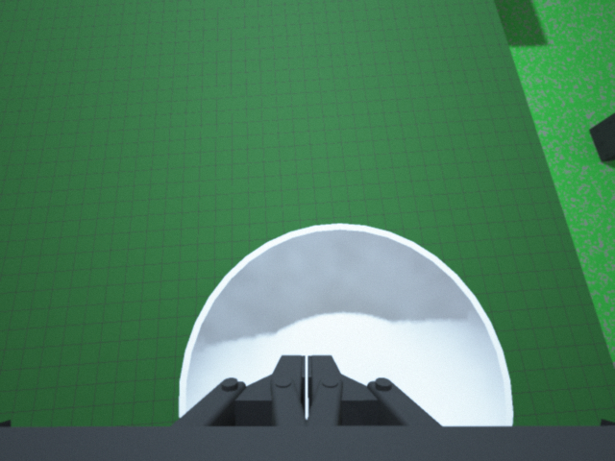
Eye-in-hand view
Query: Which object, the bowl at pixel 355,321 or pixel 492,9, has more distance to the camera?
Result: Pixel 492,9 is further.
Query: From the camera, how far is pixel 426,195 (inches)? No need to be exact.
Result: It's 8 in away.
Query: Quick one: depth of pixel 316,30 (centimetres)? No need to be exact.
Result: Close to 25 cm.
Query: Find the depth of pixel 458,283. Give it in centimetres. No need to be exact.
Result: 15 cm or so.
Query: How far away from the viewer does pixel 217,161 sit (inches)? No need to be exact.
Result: Close to 8 in.
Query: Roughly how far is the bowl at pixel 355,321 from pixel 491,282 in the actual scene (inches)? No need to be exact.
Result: I'd say 4 in.
